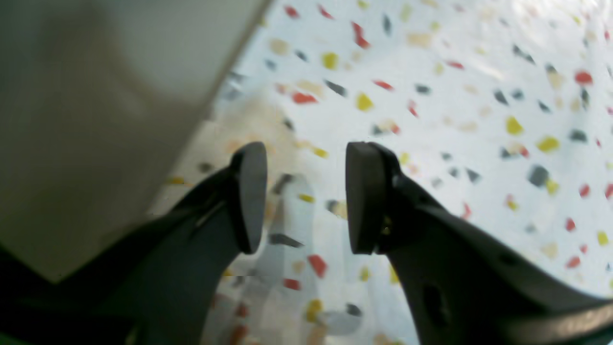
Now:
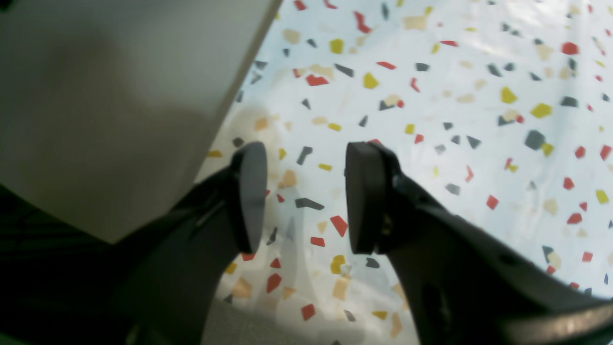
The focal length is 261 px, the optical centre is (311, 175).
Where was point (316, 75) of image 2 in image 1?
[303, 92]
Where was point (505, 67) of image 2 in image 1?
[512, 94]
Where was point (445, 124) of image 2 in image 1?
[443, 155]
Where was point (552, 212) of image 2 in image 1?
[551, 255]
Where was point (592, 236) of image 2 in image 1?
[589, 281]
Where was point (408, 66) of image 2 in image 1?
[407, 88]
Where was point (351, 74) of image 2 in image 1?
[343, 94]
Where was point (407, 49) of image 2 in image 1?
[408, 68]
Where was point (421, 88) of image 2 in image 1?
[420, 113]
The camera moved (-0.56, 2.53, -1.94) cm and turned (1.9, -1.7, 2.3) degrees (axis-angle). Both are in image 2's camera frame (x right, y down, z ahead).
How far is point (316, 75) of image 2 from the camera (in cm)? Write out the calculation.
Match in image 1: (303, 92)
Lens distortion: small
With the camera's turn undone = (303, 92) rotated by (-1.9, 1.7, -2.3) degrees = (308, 102)
Shift in y = 102 - 75 = 27 px
Pixels from centre = 102 - 175 = -73 px
Depth = (focal length · move down - pixels from centre · move ahead) / shift = (261 · 2.53 - (-73) · (-1.94)) / 27 = (660.33 - 141.62) / 27 = 518.71 / 27 = 19.2 cm
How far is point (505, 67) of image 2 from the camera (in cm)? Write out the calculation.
Match in image 1: (512, 94)
Lens distortion: small
With the camera's turn undone = (512, 94) rotated by (-1.9, 1.7, -2.3) degrees = (519, 93)
Shift in y = 93 - 67 = 26 px
Pixels from centre = 93 - 175 = -82 px
Depth = (focal length · move down - pixels from centre · move ahead) / shift = (261 · 2.53 - (-82) · (-1.94)) / 26 = (660.33 - 159.08) / 26 = 501.25 / 26 = 19.3 cm
